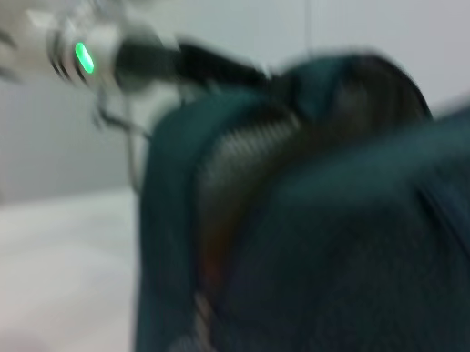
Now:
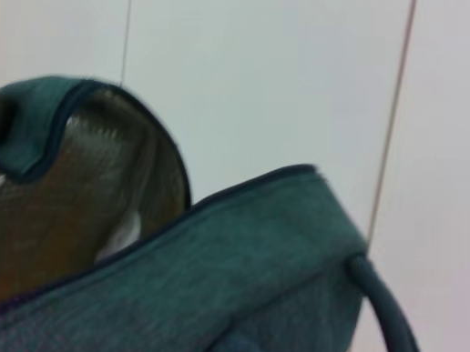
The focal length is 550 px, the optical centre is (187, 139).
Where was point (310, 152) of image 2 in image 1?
out of view
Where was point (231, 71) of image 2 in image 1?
[425, 32]
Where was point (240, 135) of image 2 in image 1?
[439, 90]
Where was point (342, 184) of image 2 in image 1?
out of view
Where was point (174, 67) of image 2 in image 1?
[366, 36]
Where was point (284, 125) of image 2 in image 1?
out of view
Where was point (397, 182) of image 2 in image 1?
out of view
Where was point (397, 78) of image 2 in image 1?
out of view
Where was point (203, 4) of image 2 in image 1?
out of view
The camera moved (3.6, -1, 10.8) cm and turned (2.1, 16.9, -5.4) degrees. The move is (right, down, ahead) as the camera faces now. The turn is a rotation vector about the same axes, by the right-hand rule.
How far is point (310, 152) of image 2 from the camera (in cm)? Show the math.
Same point in image 1: out of view, so can't triangulate
Depth ≈ 47.7 cm
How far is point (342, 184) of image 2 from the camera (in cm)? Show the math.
Same point in image 1: out of view, so can't triangulate
Depth ≈ 45.8 cm
